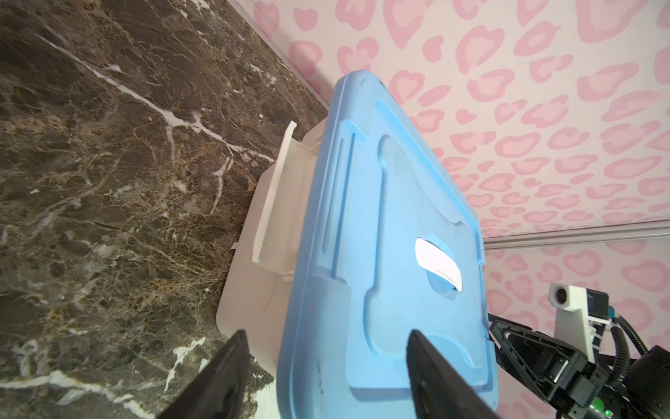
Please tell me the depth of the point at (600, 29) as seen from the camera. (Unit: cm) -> 31.0 cm.
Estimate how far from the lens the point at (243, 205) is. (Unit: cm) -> It's 29.0 cm away.
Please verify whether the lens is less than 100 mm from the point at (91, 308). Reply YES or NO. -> NO
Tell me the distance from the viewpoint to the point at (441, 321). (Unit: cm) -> 21.3 cm.
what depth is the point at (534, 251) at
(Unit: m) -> The depth is 0.725 m.
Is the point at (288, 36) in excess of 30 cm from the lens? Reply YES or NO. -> YES
